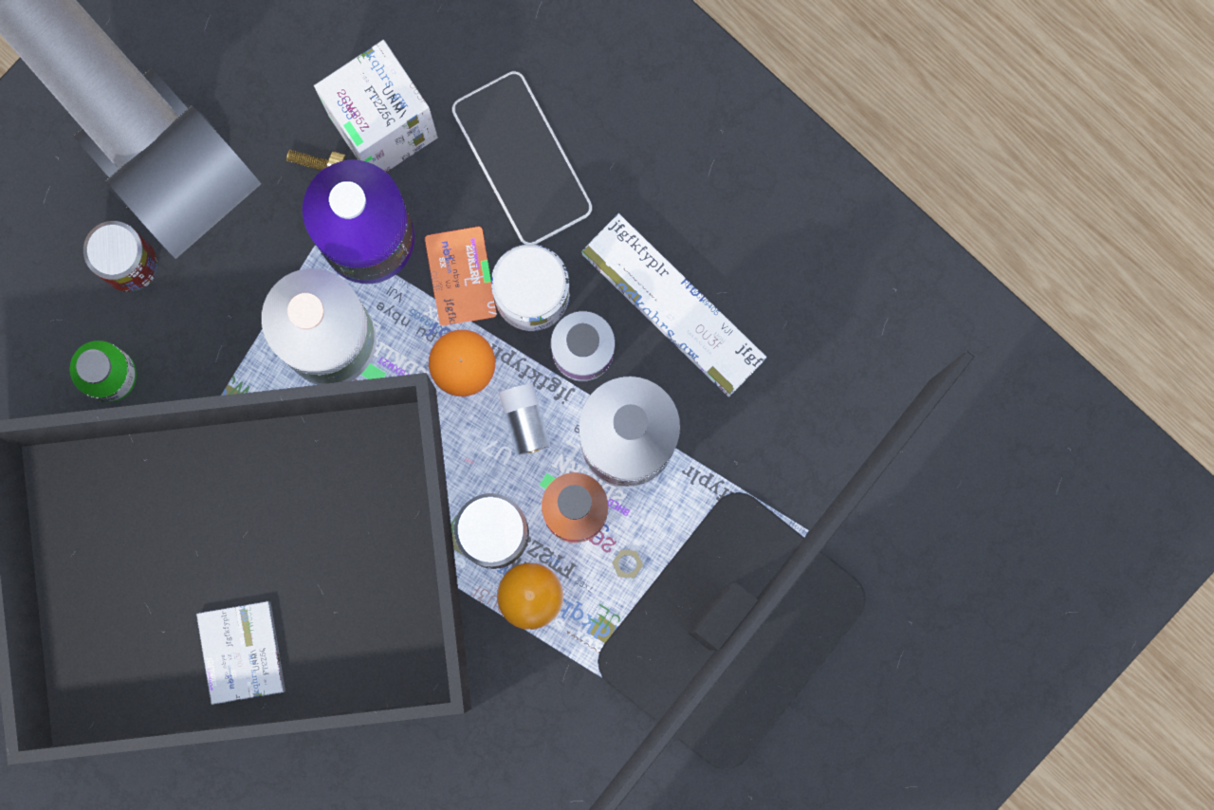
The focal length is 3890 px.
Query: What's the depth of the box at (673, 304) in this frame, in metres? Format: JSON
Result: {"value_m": 3.61}
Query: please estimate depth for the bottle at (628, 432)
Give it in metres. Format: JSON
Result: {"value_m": 3.32}
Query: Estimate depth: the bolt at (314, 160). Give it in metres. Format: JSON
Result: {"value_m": 3.63}
